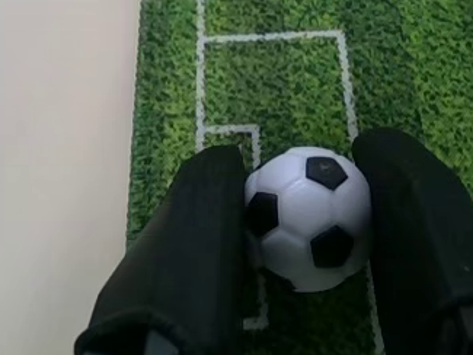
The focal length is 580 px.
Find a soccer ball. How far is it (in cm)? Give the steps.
Pixel: (309, 216)
Edges: (307, 147), (307, 291)
Apparent span = 291 - 147 = 144 px
Physical span ≈ 2.1 cm
Depth = focal length * physical span / apparent span = 580 * 2.1 / 144 = 8.5 cm
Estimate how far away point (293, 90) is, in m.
0.118
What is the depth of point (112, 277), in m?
0.067
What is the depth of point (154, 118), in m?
0.116
